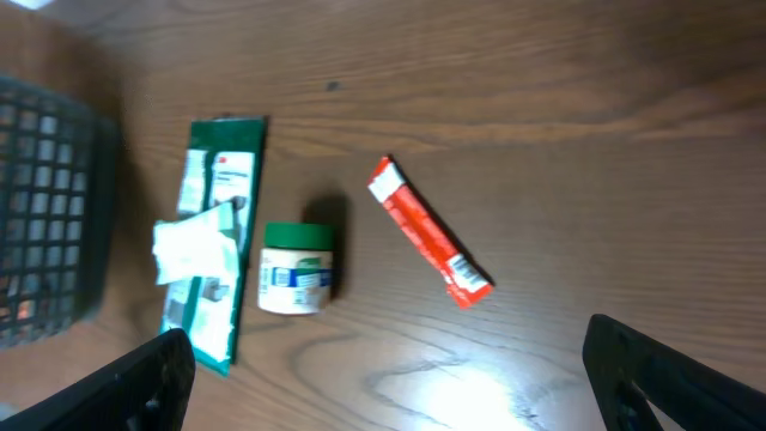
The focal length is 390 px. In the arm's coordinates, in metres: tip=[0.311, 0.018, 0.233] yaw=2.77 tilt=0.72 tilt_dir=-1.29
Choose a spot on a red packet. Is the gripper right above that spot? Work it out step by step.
Red packet: at (469, 287)
Spot straight below the gripper: (523, 291)
Offset right in the image ≈ -0.042 m
Offset up in the image ≈ 0.002 m
Image right, in the arm's axes = (cos(yaw), sin(yaw)) = (cos(2.77), sin(2.77)) = (-0.932, 0.363)
Image up, in the arm's axes = (-sin(yaw), cos(yaw)) = (-0.363, -0.932)
Move = offset right × image right + offset up × image up = -0.042 × (-0.932, 0.363) + 0.002 × (-0.363, -0.932) = (0.038, -0.017) m
Goal = tip + move = (0.311, 0.018) + (0.038, -0.017) = (0.349, 0.001) m
Length of the move = √(0.038² + (-0.017)²) = 0.042 m
Lined up (within 0.02 m)? 0.042 ≥ 0.02, so no
